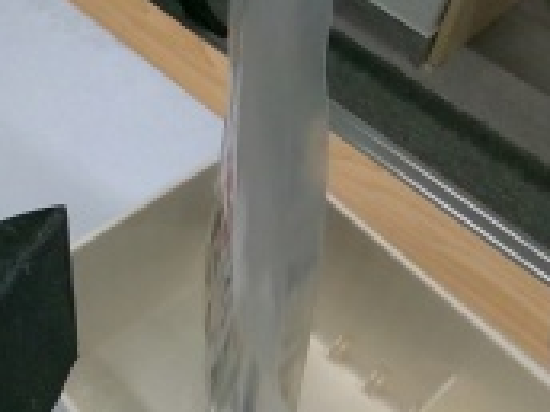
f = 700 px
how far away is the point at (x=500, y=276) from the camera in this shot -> about 45.5 cm
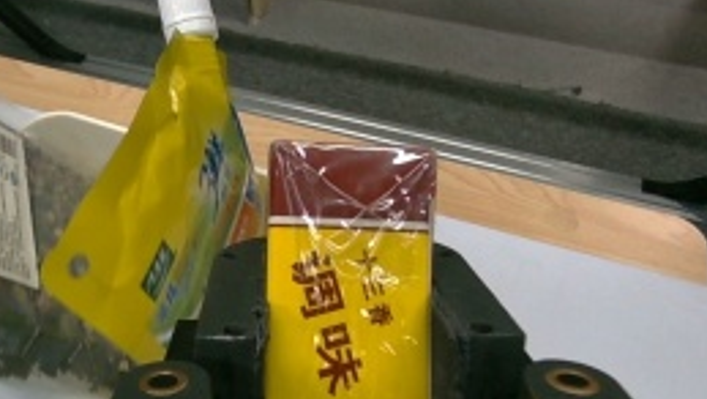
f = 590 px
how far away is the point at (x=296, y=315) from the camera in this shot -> about 8.6 cm
